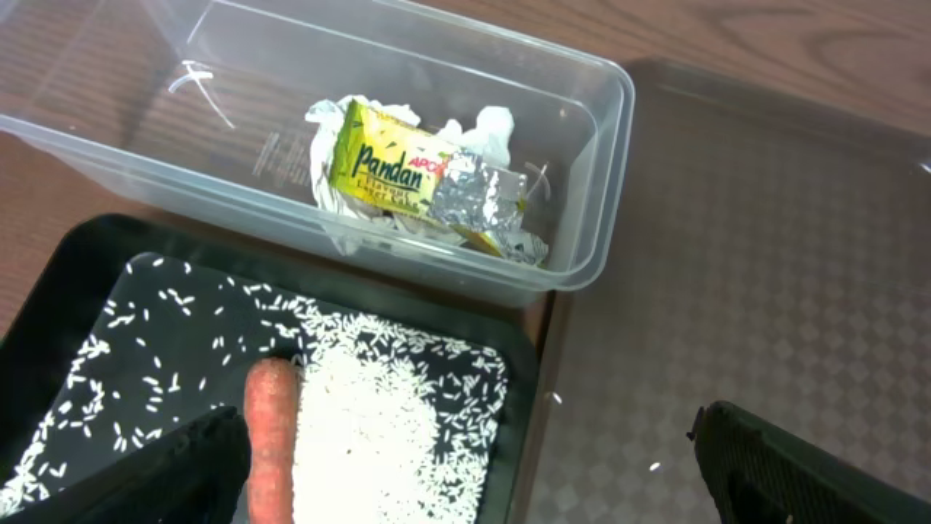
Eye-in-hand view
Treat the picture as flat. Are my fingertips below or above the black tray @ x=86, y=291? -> Below.
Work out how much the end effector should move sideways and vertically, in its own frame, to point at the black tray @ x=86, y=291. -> 221 mm to the left and 62 mm down.
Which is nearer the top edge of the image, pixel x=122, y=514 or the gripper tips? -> The gripper tips.
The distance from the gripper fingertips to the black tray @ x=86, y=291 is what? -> About 283 mm.
